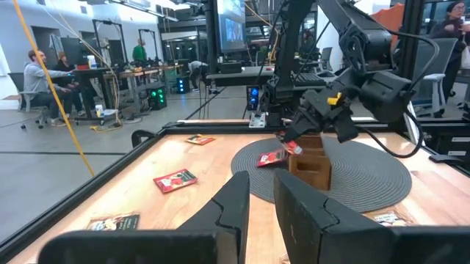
lens-to-brown wooden tray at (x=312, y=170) distance: 43.8 cm
left or right from the jaws to the brown wooden tray: right
